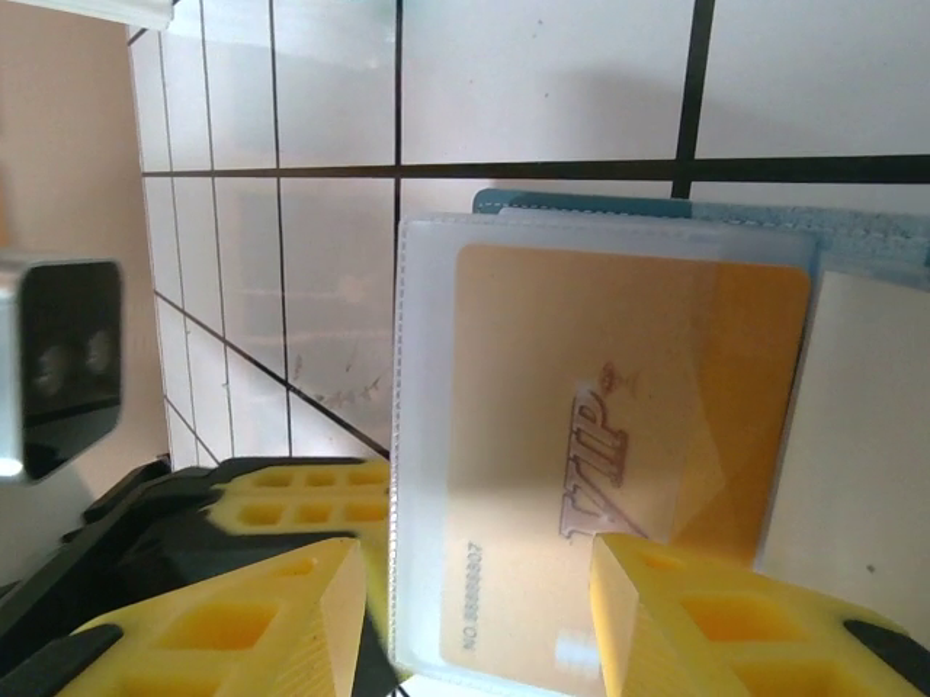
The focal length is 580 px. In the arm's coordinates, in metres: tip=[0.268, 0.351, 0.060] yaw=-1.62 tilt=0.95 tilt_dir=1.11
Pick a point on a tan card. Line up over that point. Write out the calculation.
Tan card: at (621, 384)
Spot straight below the gripper: (547, 538)
Gap right in the picture ≈ 0.012 m
Gap up in the picture ≈ 0.029 m
Picture right, in the arm's axes = (cos(yaw), sin(yaw)) = (cos(-1.62), sin(-1.62)) = (-0.049, -0.999)
Picture up, in the arm's axes = (-sin(yaw), cos(yaw)) = (0.999, -0.049)
Move = gap right · picture right + gap up · picture up = 0.012 · (-0.049, -0.999) + 0.029 · (0.999, -0.049) = (0.028, -0.013) m
Goal = tip + move = (0.268, 0.351) + (0.028, -0.013) = (0.296, 0.338) m
Distance to move = √(0.028² + (-0.013)²) = 0.031 m
Lined up already (within 0.02 m)? 0.031 ≥ 0.02, so no
